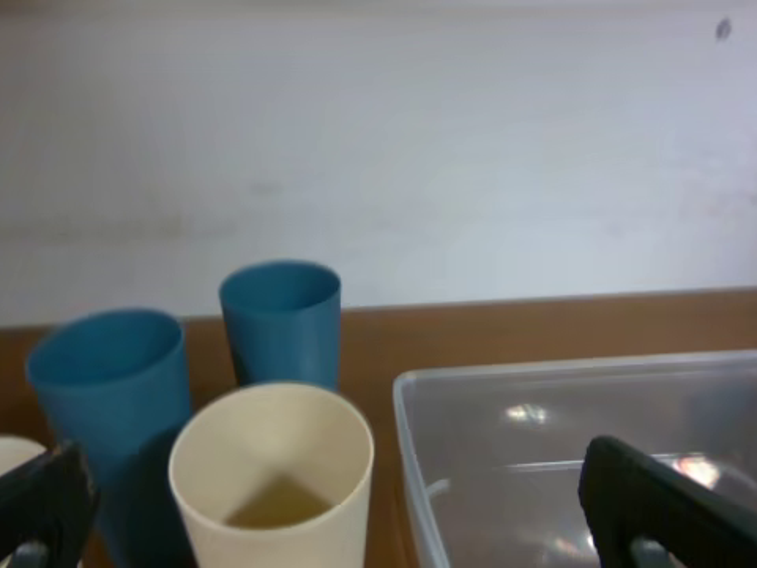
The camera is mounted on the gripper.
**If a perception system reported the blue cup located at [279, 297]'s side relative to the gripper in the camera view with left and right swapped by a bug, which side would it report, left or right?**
Right.

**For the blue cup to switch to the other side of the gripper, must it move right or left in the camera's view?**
Right.

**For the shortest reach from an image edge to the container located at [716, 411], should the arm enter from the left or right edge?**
Right.

